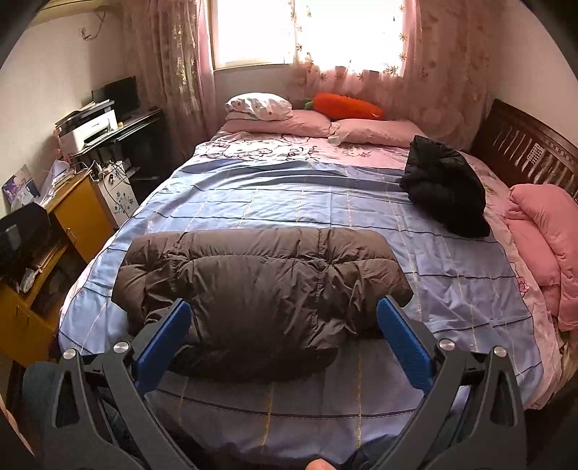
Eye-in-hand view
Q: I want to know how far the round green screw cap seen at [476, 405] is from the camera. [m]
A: I can't spot any round green screw cap.
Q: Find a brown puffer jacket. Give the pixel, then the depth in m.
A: [260, 286], 0.378 m
